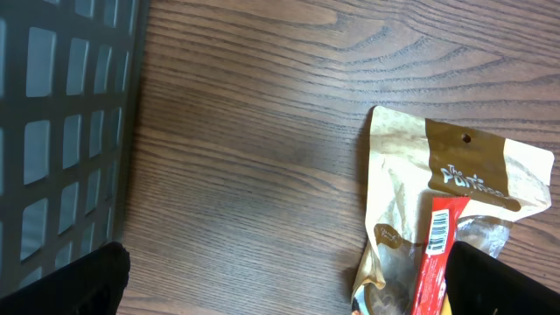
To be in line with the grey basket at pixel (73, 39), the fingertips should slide 10.3 cm left.
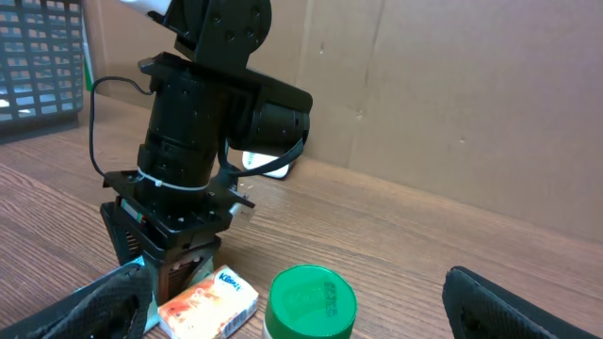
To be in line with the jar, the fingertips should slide 0.8 cm right.
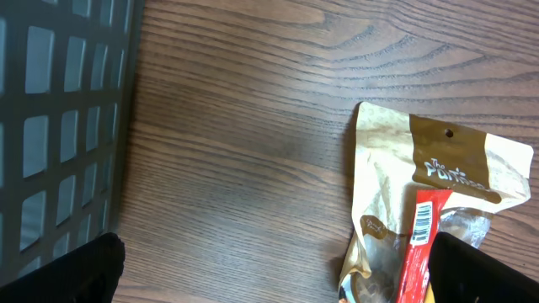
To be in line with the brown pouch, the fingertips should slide 11.6 cm right.
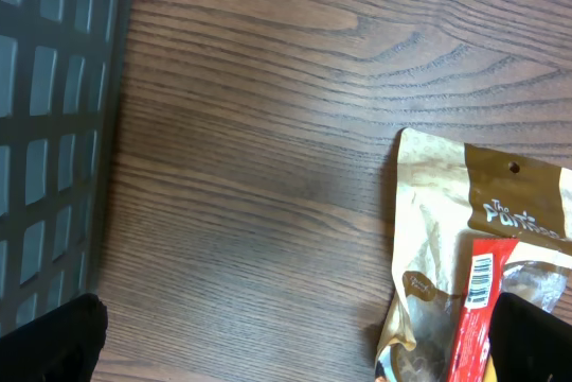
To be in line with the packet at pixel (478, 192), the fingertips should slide 11.6 cm right.
